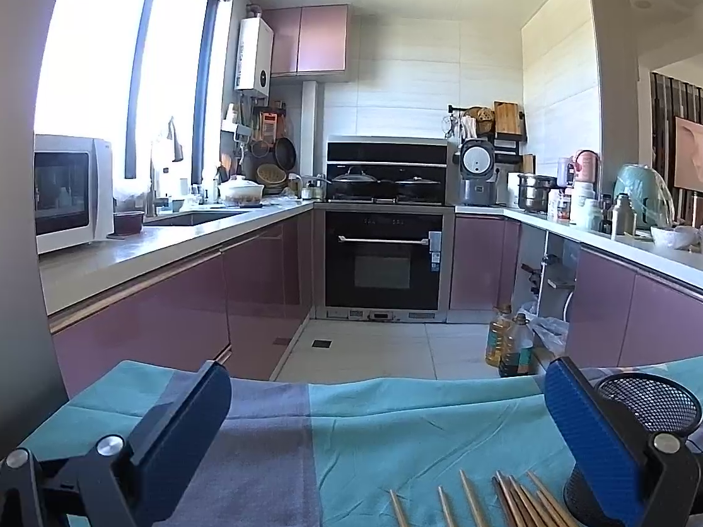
A string stretched from the cloth at (x=382, y=432) to the black oven at (x=385, y=259) would measure 7 ft.
